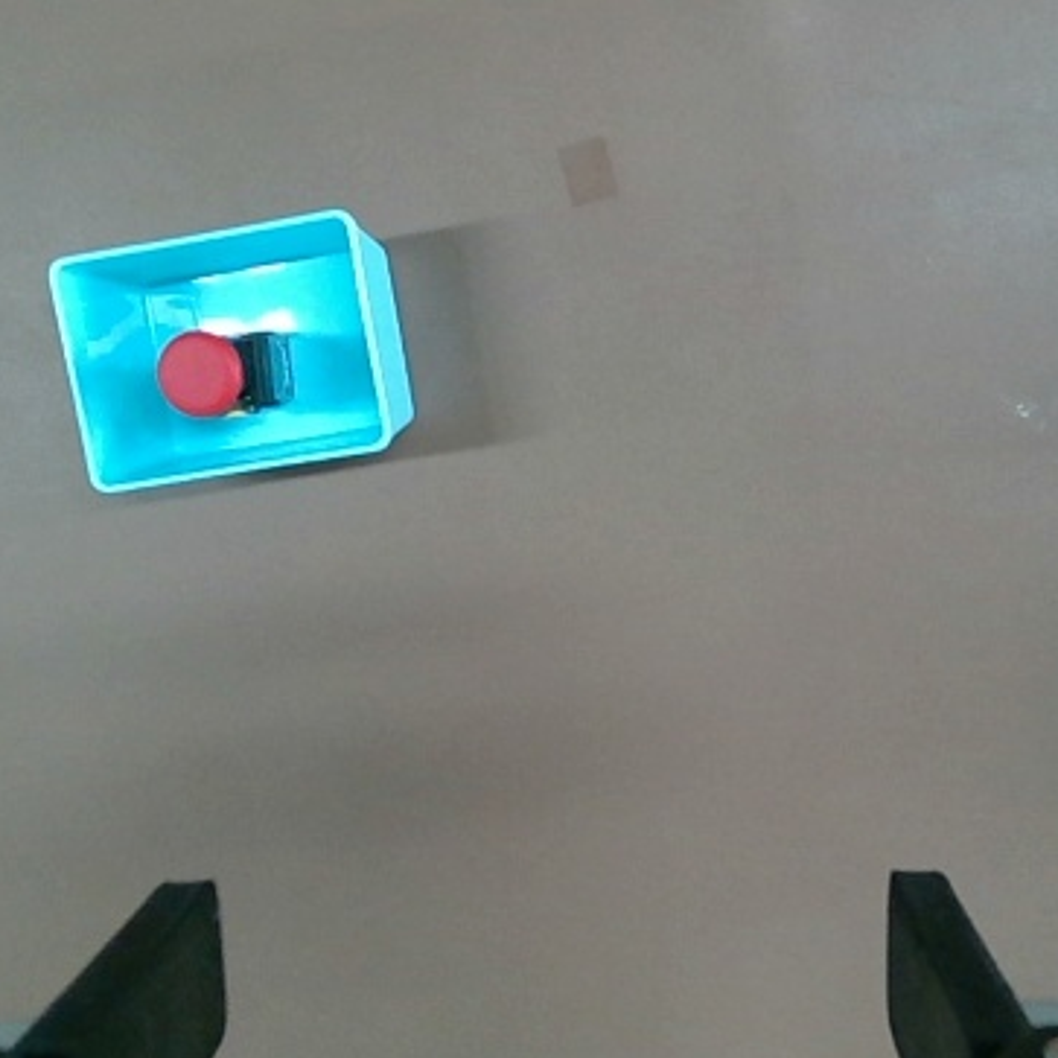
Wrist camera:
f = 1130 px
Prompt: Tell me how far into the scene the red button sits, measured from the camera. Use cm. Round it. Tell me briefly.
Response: The z-distance from the camera to the red button is 50 cm.

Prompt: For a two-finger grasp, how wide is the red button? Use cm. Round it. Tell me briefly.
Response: The estimated width of the red button is 4 cm.

